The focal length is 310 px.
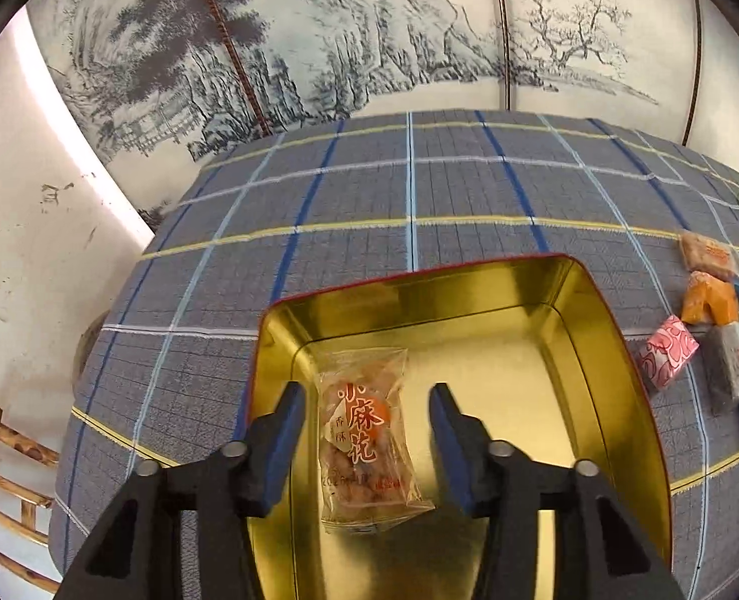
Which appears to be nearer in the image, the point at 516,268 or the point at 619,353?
the point at 619,353

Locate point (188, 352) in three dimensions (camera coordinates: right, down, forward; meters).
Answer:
(-0.145, 0.041, 0.213)

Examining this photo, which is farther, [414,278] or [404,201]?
[404,201]

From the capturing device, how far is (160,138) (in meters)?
0.518

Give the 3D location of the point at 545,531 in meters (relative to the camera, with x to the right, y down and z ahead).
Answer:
(0.090, 0.116, 0.103)

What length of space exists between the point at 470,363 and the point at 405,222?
0.134 metres

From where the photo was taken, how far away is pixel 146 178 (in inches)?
23.70

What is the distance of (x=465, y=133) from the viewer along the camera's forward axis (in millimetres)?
340

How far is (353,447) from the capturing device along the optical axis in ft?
0.435

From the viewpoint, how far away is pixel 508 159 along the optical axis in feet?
0.949

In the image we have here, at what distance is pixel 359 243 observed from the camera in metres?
0.245

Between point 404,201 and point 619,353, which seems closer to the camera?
point 619,353

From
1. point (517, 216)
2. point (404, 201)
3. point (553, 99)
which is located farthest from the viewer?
point (553, 99)

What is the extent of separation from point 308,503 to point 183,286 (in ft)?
0.767

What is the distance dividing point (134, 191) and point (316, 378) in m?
0.844

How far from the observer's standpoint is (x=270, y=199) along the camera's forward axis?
1.058ft

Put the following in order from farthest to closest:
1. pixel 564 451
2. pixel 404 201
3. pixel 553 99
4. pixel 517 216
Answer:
pixel 553 99, pixel 404 201, pixel 517 216, pixel 564 451

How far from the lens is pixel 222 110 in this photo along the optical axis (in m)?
0.495

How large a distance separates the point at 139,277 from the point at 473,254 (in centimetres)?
37.2

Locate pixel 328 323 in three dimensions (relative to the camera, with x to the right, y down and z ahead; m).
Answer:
(-0.023, 0.013, 0.173)

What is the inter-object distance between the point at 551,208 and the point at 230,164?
46.0 cm

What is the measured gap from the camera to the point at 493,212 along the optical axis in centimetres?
24.0

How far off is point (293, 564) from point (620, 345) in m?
0.194
